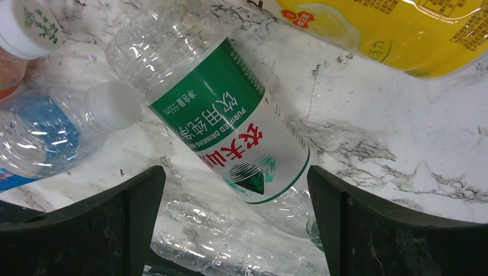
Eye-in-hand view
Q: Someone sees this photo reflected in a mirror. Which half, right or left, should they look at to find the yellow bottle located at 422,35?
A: left
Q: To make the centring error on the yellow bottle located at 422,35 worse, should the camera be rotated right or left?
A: left
